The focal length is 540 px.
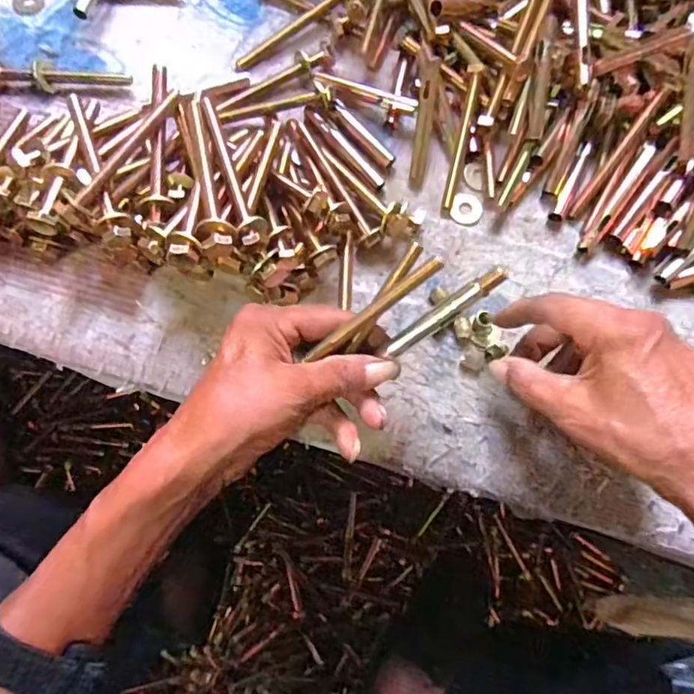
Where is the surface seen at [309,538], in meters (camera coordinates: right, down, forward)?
(-0.049, 0.240, 0.660)

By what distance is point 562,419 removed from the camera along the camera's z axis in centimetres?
30.0

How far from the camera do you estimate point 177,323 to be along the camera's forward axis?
14.36 inches

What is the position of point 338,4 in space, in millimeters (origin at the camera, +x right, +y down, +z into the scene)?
(-8, -271, 433)

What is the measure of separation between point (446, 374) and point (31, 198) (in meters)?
0.301

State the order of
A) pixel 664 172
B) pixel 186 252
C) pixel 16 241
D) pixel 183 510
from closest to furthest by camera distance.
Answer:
pixel 183 510
pixel 186 252
pixel 16 241
pixel 664 172

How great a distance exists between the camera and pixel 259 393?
26.6cm

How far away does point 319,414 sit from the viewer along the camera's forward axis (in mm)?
319

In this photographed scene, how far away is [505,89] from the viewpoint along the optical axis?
1.339 ft

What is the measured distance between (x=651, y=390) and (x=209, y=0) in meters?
0.435

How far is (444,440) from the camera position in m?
0.365

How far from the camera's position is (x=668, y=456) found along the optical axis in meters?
0.267

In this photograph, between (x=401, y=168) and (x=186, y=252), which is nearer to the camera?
(x=186, y=252)

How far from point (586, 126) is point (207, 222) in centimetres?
29.7

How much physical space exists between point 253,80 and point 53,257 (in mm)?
202

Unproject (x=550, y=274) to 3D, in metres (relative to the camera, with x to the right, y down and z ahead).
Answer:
(0.149, -0.053, 0.409)

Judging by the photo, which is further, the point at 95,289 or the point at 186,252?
the point at 95,289

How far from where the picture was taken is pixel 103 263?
383mm

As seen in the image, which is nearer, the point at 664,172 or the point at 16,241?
the point at 16,241

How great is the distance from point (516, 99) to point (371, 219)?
139mm

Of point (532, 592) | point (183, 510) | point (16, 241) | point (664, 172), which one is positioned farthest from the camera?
point (532, 592)

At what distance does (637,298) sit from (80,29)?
47.8 centimetres

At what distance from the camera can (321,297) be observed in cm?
38.5
